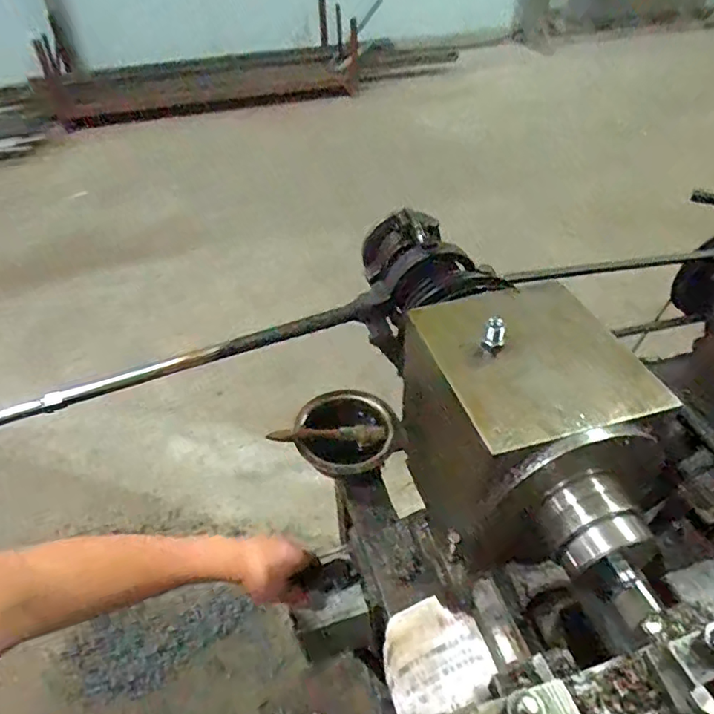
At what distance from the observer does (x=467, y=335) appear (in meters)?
0.490

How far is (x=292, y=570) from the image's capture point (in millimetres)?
608

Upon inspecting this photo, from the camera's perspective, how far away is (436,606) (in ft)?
1.884

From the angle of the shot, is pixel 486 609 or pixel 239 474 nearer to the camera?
pixel 486 609

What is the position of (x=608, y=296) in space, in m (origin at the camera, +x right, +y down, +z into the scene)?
(0.459, -0.110, 1.011)

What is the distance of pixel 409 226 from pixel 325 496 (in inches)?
43.10

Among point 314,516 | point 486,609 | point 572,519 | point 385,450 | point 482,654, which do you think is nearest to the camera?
point 572,519

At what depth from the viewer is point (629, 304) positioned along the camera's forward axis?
39.67 inches

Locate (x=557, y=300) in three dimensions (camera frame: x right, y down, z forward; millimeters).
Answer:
(173, -48, 477)

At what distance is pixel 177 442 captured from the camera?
1686mm

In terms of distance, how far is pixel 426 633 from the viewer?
0.565 m

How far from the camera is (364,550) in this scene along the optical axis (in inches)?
26.65

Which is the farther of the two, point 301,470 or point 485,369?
point 301,470

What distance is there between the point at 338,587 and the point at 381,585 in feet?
0.224

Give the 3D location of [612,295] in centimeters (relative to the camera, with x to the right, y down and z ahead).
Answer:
(46.6, -11.2, 101.0)

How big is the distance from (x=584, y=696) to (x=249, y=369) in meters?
1.413

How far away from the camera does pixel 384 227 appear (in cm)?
69.9

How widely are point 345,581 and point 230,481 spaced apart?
987 mm

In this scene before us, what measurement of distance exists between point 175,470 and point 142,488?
10.1cm

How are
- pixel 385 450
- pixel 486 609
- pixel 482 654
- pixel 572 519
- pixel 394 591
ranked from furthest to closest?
pixel 385 450, pixel 394 591, pixel 482 654, pixel 486 609, pixel 572 519

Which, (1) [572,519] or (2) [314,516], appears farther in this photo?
(2) [314,516]

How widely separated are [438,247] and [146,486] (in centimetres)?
126.9

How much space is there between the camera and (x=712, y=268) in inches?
26.23
